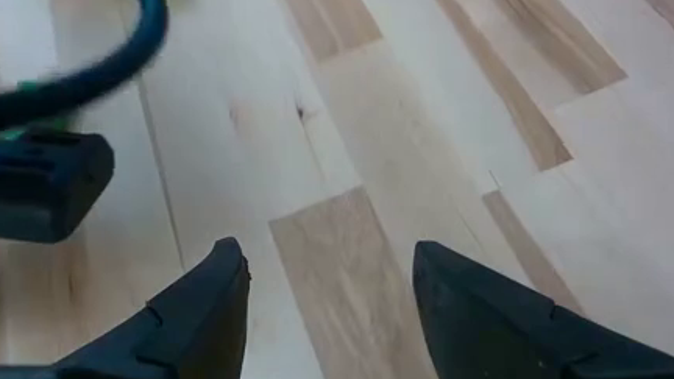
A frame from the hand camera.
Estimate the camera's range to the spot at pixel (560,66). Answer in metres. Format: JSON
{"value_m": 0.247}

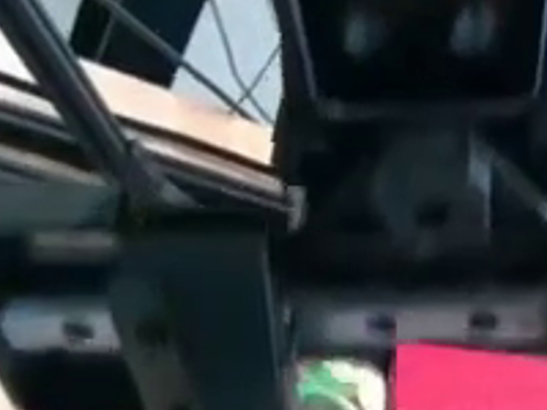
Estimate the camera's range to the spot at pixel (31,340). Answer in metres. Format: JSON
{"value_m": 0.187}

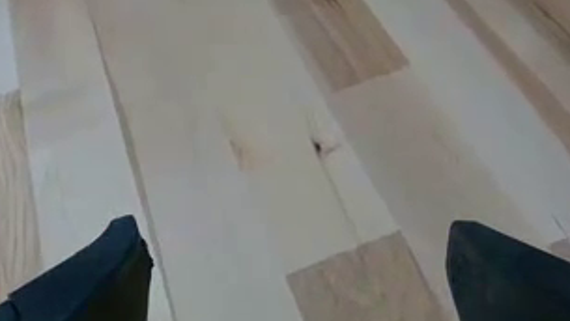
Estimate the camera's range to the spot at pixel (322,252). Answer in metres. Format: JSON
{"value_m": 0.228}

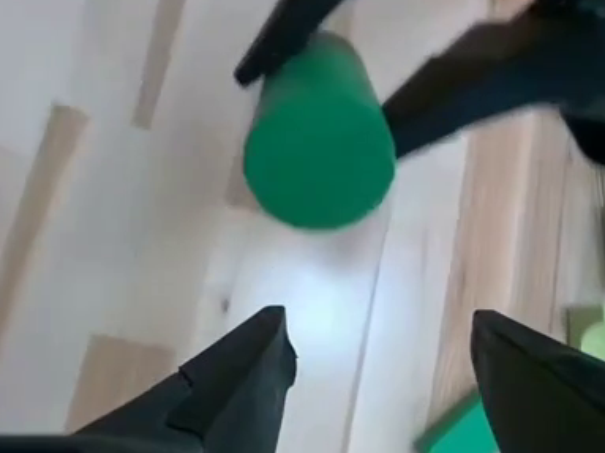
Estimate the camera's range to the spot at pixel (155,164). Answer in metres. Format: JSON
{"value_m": 0.255}

